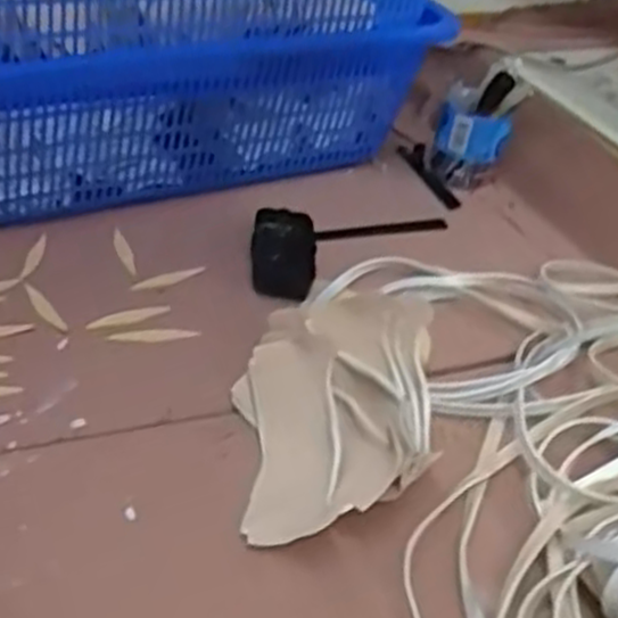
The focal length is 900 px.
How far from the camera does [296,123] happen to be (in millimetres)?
842

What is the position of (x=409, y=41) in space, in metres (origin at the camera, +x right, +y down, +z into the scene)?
(0.092, -0.247, 0.833)

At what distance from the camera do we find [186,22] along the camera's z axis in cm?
71.3

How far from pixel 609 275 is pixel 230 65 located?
375 mm

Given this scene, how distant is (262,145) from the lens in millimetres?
839

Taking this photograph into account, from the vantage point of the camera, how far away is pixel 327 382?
1.925 feet

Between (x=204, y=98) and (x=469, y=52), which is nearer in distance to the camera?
(x=204, y=98)

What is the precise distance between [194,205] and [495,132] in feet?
0.971

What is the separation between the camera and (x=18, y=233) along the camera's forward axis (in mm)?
757

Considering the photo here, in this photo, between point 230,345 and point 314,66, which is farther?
point 314,66

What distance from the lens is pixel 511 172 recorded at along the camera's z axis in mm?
920

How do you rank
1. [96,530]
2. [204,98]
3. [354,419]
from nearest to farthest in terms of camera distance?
[96,530]
[354,419]
[204,98]

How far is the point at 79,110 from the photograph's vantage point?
72.1 centimetres

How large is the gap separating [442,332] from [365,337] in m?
0.125

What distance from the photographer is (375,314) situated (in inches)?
24.26

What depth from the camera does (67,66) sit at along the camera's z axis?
67.9cm

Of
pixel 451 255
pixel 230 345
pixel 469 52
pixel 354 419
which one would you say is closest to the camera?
pixel 354 419

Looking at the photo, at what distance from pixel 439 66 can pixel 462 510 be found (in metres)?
0.594

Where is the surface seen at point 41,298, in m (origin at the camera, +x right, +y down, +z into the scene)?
(-0.209, -0.008, 0.687)

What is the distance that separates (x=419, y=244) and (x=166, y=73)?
0.926ft

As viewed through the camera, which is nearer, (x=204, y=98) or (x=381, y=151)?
(x=204, y=98)

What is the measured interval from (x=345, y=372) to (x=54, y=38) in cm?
34.2

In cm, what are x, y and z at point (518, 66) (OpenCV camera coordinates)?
(20.6, -24.0, 90.2)
